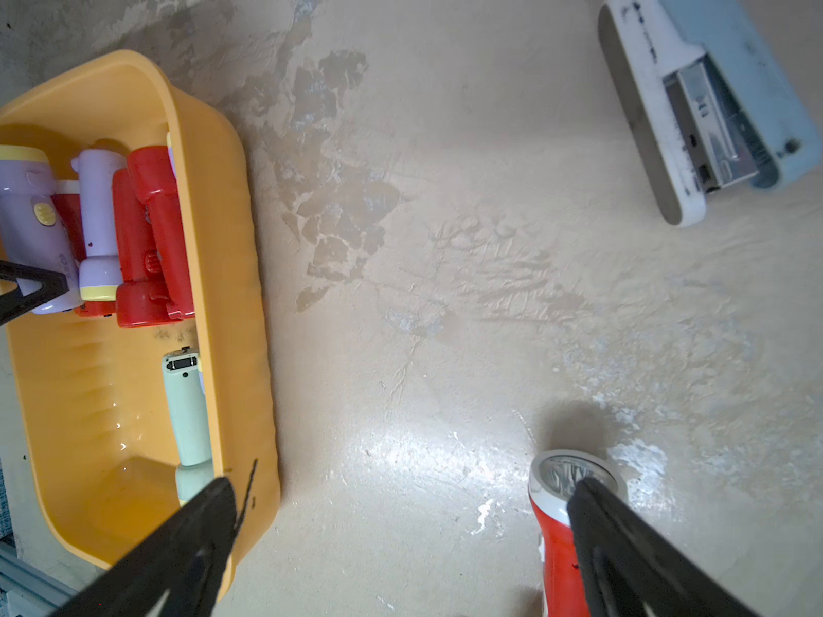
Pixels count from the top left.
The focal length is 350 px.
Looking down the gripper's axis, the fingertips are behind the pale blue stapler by 11 centimeters.
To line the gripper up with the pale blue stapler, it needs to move 13 centimeters right.
